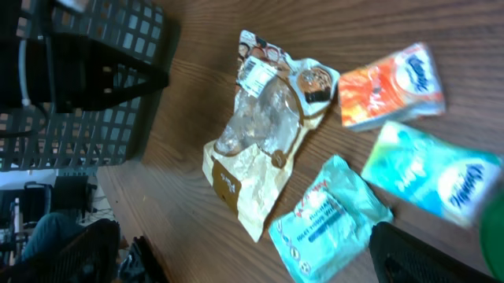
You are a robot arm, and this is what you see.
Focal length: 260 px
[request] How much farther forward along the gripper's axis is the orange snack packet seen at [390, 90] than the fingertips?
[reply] about 12.6 cm
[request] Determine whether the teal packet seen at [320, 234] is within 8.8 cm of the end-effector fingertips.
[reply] no
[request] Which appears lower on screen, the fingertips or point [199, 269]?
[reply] point [199, 269]
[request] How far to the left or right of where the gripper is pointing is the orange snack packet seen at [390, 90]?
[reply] 11.0 cm to the right
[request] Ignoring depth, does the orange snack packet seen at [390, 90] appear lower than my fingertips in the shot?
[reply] no
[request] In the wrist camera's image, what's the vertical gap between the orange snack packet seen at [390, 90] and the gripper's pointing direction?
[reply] 2.4 cm up
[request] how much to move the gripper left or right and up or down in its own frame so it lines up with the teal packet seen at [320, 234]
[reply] 6.2 cm to the right and 9.8 cm down
